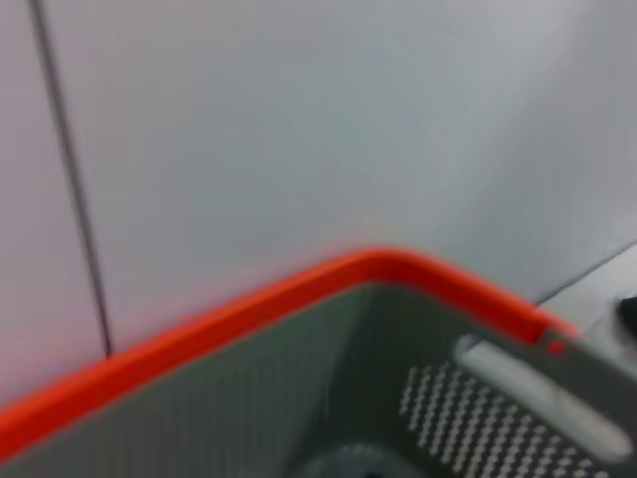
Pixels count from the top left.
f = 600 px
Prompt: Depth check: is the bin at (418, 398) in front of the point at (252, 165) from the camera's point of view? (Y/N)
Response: N

